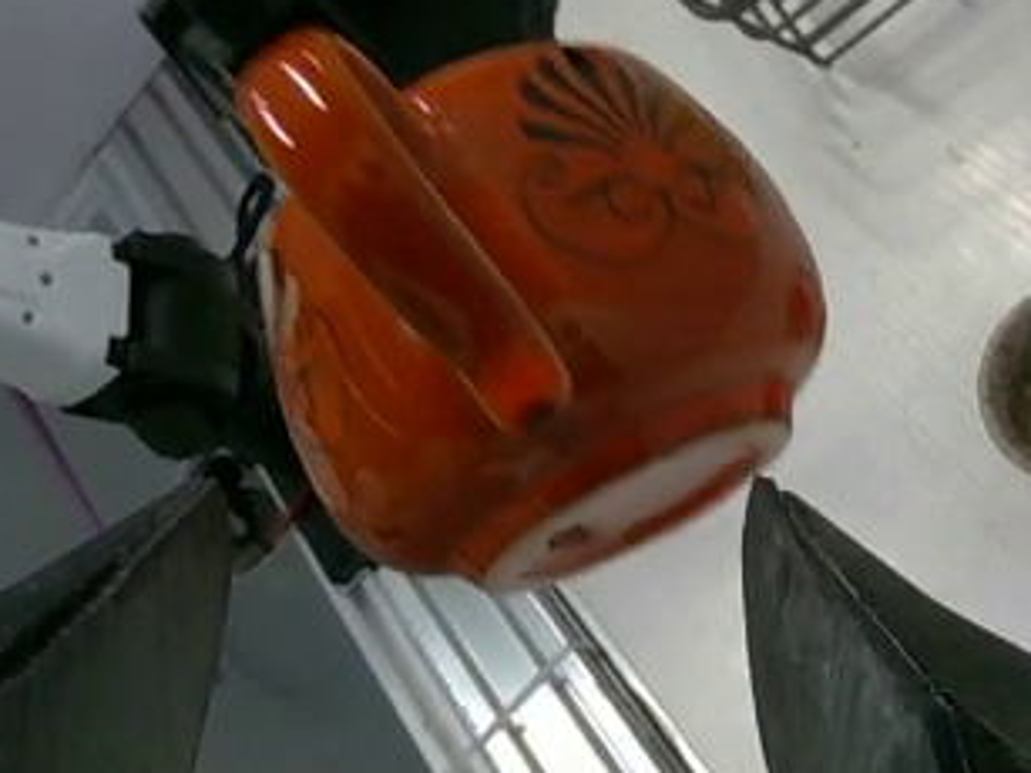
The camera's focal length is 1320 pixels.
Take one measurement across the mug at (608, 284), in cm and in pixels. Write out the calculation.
True size ≈ 8.0 cm
Edges: (271, 327), (815, 258)
Size in the image = √((815 − 271)² + (327 − 258)²) = 548 px
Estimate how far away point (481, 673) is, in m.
0.584
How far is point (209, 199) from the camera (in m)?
0.790
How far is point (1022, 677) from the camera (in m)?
0.090
